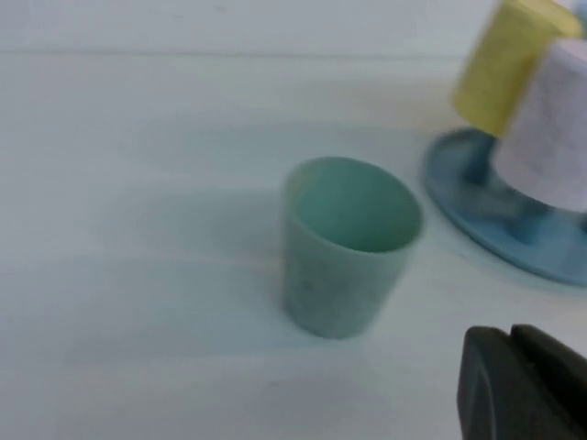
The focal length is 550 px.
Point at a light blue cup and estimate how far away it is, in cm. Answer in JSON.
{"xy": [353, 219], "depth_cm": 34.2}
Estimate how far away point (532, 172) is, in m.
0.374
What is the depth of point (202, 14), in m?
0.560
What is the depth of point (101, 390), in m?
0.304
